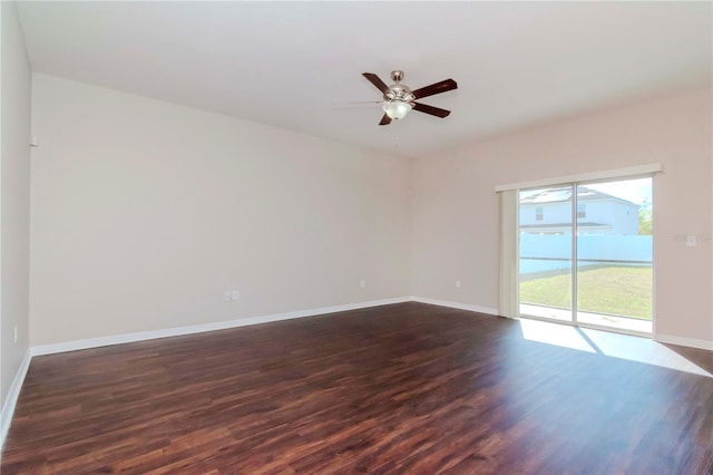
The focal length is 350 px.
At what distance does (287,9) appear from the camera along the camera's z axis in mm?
2586

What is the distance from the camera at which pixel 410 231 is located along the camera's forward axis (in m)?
7.16

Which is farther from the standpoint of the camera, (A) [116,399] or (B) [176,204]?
(B) [176,204]

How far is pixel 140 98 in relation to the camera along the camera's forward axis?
13.7 feet

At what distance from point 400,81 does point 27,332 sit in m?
4.49

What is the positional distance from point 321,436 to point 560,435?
1.48 metres

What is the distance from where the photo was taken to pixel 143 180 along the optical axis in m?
4.20

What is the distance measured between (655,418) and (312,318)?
411 centimetres

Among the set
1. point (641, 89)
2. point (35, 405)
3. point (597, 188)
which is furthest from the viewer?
point (597, 188)

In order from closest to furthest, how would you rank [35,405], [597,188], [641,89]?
[35,405] < [641,89] < [597,188]

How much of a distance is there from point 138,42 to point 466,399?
4.04 meters

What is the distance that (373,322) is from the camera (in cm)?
514

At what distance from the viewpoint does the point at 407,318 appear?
17.9 feet

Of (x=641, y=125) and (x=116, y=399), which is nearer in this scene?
(x=116, y=399)

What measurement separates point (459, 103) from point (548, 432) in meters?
3.54

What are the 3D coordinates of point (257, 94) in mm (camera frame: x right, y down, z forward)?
(-1157, -1681, 4070)

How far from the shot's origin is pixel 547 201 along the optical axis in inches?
211

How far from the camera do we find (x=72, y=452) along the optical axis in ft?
6.40

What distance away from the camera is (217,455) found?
1.92 meters

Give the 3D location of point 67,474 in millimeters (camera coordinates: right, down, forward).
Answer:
(-1464, 1199, 1756)

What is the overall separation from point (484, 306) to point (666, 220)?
8.87ft

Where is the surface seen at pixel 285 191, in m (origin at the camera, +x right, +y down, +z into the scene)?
(-1.11, -0.72, 5.42)
